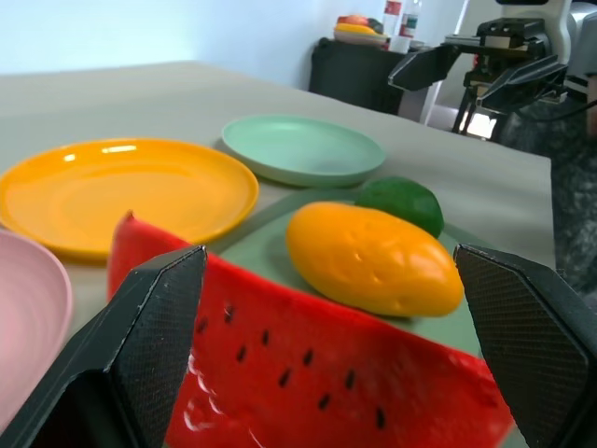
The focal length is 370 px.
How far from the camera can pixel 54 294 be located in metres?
0.196

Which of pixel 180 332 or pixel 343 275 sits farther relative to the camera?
pixel 343 275

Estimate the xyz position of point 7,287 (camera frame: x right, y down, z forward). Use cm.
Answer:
(-16.0, 3.4, 20.0)

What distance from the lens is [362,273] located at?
0.209 m

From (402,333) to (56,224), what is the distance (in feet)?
0.852

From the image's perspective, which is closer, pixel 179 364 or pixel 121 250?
pixel 179 364

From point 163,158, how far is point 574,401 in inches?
14.93

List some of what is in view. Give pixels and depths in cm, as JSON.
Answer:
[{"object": "watermelon", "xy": [317, 355], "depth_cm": 11.6}]

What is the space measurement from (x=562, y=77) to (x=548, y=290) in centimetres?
22.9

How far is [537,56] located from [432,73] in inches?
2.76

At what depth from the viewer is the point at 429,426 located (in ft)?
0.330

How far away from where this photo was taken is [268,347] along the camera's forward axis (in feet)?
0.411

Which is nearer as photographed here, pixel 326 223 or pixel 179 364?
pixel 179 364

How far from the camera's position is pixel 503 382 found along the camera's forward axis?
79mm

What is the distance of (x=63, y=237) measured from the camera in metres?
0.250

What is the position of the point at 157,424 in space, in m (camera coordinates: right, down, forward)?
(-0.027, 0.037, 0.068)

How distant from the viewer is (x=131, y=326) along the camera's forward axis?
62 millimetres

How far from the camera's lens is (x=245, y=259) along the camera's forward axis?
25.8cm
